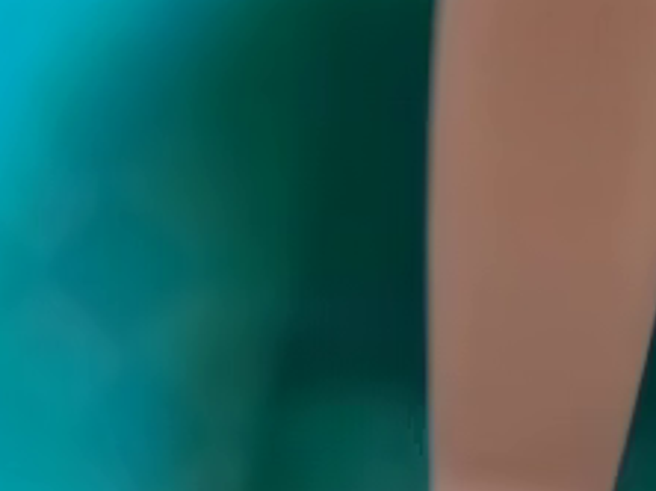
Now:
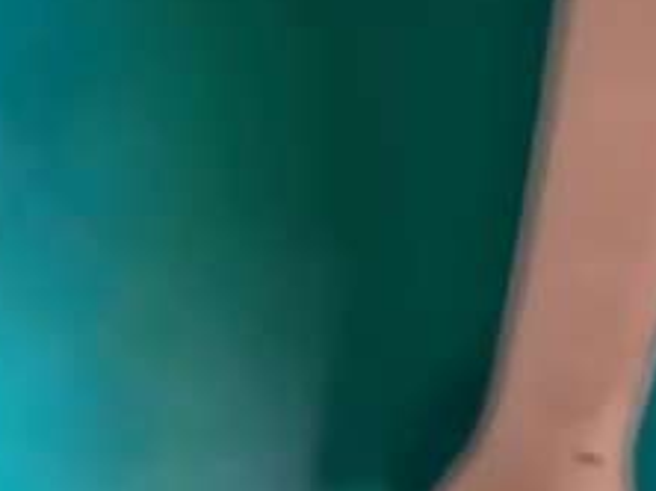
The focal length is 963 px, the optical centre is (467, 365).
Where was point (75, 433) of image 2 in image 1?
out of view
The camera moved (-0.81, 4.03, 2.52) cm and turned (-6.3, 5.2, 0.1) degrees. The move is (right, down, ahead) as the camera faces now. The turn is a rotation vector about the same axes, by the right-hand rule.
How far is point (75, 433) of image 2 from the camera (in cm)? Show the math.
Same point in image 1: out of view, so can't triangulate
Estimated depth ~ 9.8 cm
